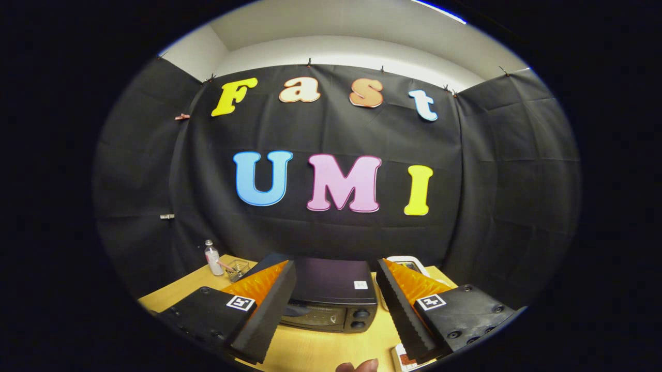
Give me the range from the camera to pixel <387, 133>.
81.6 cm
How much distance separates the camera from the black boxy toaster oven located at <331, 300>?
27.6 cm
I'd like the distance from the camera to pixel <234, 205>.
77.7 cm
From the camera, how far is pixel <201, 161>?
73.2 cm
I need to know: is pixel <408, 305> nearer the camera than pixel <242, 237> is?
yes
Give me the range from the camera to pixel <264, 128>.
77.7 cm
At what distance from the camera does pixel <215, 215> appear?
74.8 cm
